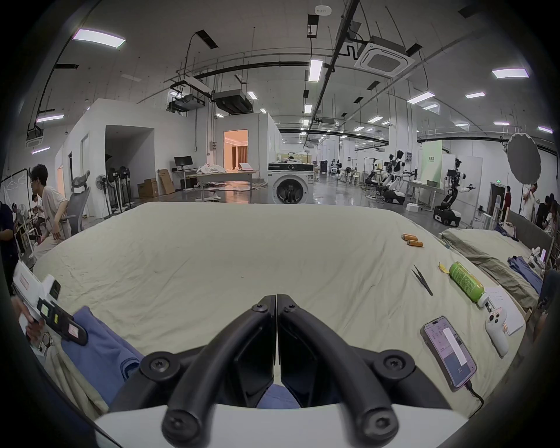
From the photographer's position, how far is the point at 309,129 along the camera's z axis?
730.0cm

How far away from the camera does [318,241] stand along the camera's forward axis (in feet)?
1.879

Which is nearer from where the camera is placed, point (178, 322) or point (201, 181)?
point (178, 322)

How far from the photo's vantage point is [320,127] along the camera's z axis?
7327 millimetres

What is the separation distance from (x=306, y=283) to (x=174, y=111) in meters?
7.640

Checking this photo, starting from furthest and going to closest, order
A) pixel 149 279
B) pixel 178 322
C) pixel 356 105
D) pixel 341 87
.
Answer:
1. pixel 356 105
2. pixel 341 87
3. pixel 149 279
4. pixel 178 322

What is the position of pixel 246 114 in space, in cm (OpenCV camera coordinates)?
(-144.8, -468.7, 596.4)

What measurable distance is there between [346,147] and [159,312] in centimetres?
861.0

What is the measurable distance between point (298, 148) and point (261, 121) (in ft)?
7.765

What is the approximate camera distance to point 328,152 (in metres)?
7.336

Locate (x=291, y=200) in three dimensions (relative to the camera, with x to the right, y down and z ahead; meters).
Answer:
(0.160, -0.346, 2.351)

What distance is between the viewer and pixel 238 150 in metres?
6.833

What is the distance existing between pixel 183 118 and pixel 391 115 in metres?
8.595

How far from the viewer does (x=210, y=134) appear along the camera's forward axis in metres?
5.892

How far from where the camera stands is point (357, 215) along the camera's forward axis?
35.03 inches

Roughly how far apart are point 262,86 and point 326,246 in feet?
30.436

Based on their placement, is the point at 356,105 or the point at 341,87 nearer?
the point at 341,87

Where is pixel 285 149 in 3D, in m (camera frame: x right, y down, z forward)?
(0.281, -3.732, 7.759)

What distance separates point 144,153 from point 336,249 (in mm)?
6491

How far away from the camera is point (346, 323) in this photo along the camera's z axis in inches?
10.02

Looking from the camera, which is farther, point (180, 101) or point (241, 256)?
point (180, 101)

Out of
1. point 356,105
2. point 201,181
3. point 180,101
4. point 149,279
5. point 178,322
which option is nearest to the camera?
point 178,322

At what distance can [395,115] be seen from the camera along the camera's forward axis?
472.8 cm
